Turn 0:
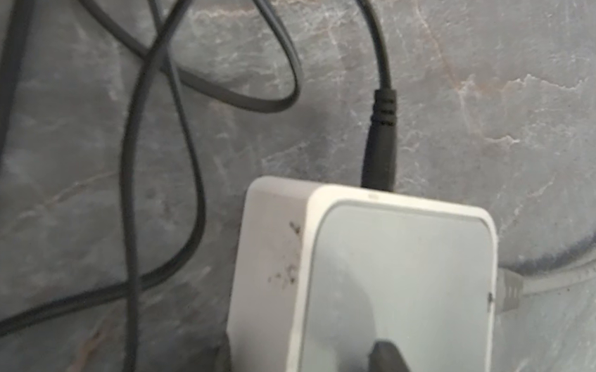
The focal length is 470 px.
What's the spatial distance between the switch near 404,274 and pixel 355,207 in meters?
0.019m.
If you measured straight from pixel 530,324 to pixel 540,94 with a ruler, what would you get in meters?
0.085m.
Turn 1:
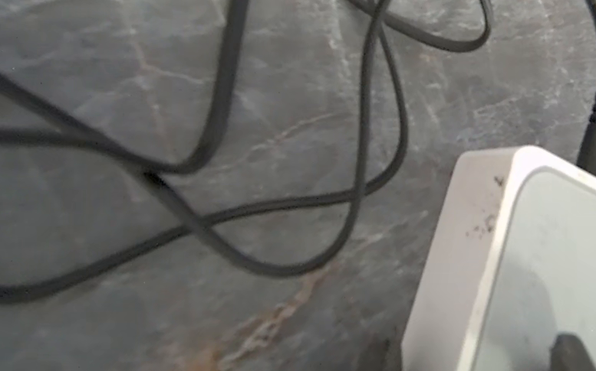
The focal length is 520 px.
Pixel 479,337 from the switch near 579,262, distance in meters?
0.025m.
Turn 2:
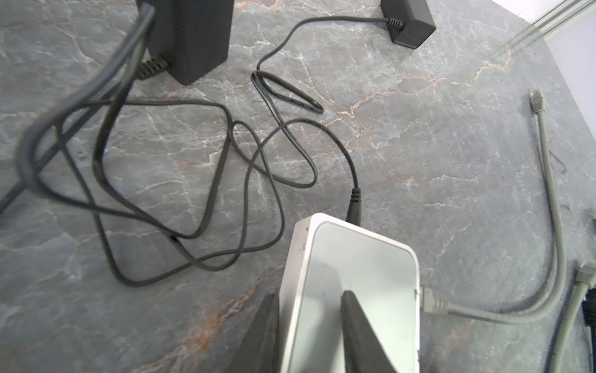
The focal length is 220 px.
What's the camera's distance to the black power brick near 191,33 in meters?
0.096m.
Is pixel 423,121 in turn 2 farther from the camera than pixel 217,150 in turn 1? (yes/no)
Yes.
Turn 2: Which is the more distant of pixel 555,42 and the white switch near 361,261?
Pixel 555,42.
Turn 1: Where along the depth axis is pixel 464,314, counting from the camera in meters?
0.090m.
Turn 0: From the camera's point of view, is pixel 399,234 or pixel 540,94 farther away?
Pixel 540,94.
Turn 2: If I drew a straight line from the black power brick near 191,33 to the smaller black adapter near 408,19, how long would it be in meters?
0.191m.
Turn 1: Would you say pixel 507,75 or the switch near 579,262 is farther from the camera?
Pixel 507,75.
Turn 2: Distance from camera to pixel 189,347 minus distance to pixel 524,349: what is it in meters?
-0.076m.
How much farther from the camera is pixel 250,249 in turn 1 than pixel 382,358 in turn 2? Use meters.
0.040m.
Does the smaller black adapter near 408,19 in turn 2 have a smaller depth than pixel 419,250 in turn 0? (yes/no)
No.
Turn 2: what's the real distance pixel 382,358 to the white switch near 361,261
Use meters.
0.043m.
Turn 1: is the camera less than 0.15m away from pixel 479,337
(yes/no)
Yes.
